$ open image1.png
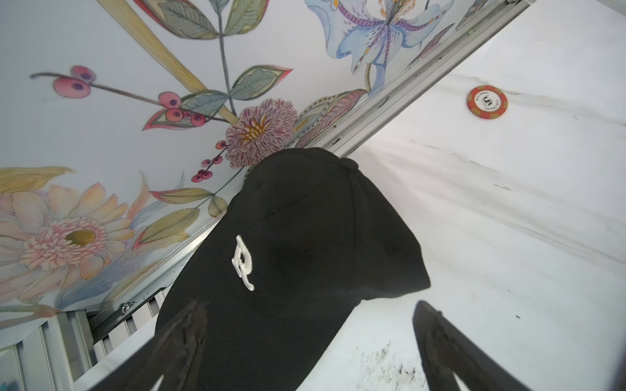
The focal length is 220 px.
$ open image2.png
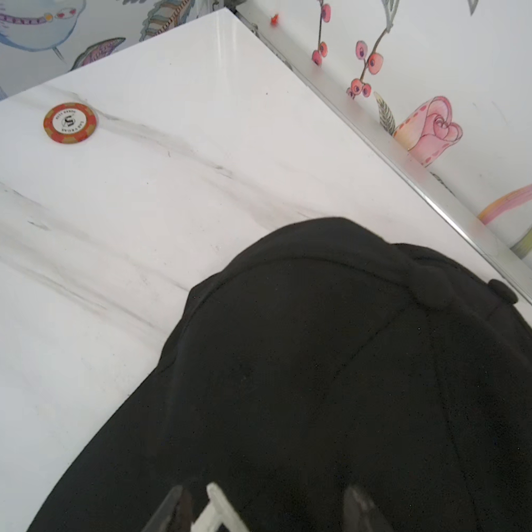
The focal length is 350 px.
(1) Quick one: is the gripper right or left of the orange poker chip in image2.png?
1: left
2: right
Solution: 2
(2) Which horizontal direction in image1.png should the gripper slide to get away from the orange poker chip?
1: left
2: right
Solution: 1
